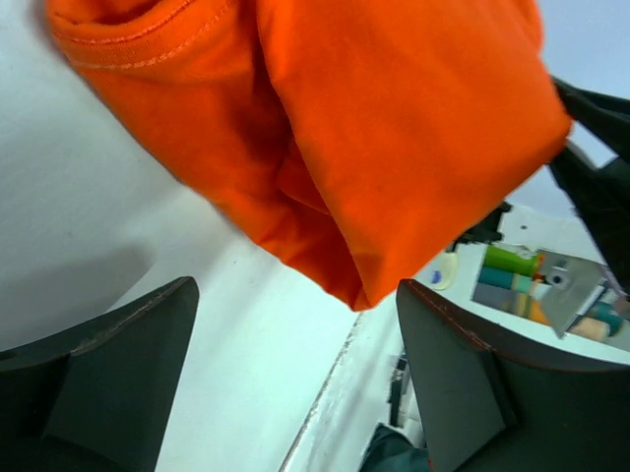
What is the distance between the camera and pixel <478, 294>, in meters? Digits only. 2.923
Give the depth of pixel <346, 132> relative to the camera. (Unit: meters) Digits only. 0.143
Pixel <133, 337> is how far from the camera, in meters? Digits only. 0.099
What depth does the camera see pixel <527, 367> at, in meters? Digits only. 0.063
